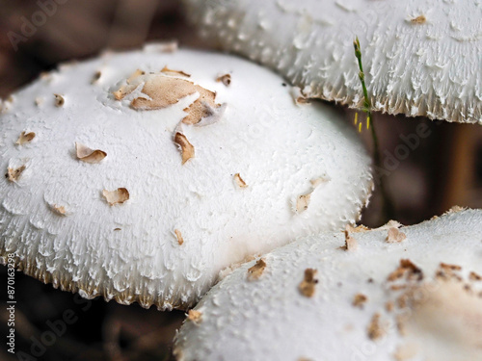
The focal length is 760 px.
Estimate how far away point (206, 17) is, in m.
0.205
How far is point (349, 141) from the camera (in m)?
0.192
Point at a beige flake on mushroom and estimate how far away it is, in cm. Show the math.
Location: (169, 94)
Opposite edges: (121, 86), (220, 106)
Size in the image = √((220 − 121)² + (106 − 86)²) = 101 px
Real size ≈ 2.4 cm
Distance from the camera = focal length × real size ÷ size in the image = 760 × 2.4 ÷ 101 = 18.1 cm
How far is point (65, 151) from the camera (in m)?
0.175
